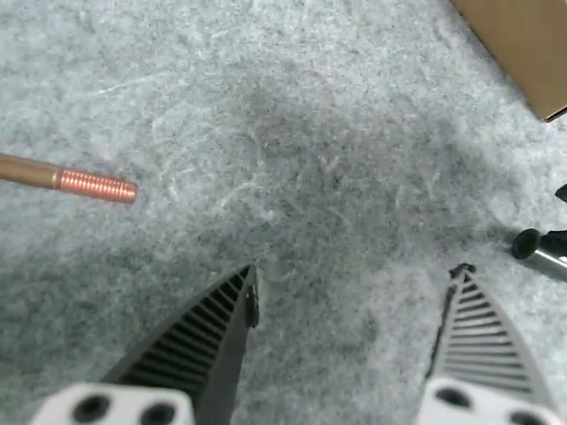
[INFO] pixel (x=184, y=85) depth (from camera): 19.1 cm
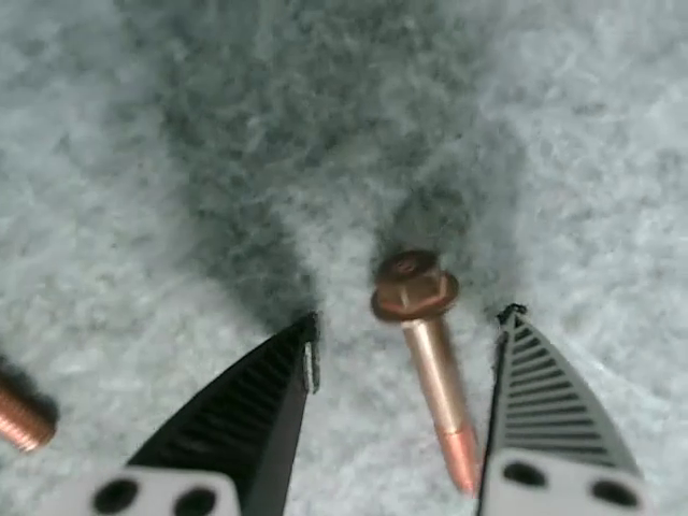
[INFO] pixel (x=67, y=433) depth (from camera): 12.4 cm
